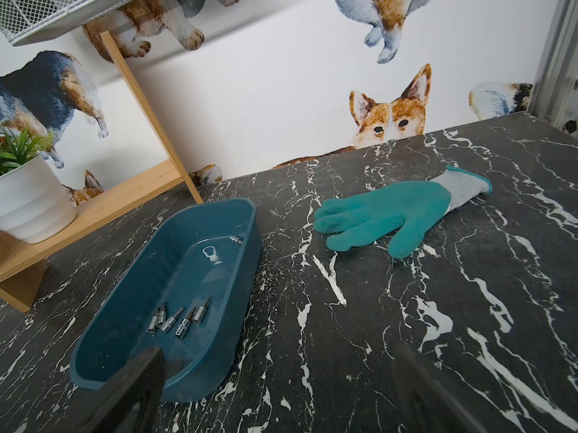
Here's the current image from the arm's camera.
> How far off is point <473, 86> from whoever took this picture in centimeters? Roughly is fine. Just the number.
46
> How far back from the lens is point <498, 401> in centimeters? Roughly is fine. Just the number.
18
> point <389, 398> further than 50 centimetres from cam
Write 1 for yes and 0 for no.
0
> More than 95 centimetres between the camera and point <127, 165>? Write 1 for yes and 0 for no.
0
> What's the depth of point <77, 148> in this frame in centimeters? Roughly is fine. Just the number.
62
> Tell me how far into the scene point <92, 113> sits, measured from the camera. [centimeters] Roughly is fine. Just the number.
57
